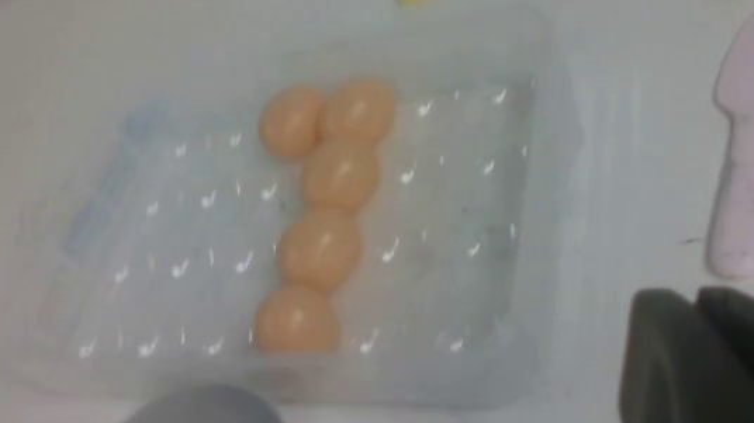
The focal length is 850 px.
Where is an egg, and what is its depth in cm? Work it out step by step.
Position in the image: (322, 249)
Edge pixels: (281, 239), (358, 258)
Size in the image = √((358 − 281)² + (258 − 239)²) = 79 px
Actual size ≈ 4.3 cm
Depth = focal length × actual size / size in the image = 850 × 4.3 / 79 = 46.3 cm
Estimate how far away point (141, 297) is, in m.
0.539
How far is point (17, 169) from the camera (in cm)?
75.5
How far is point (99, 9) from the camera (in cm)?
89.5
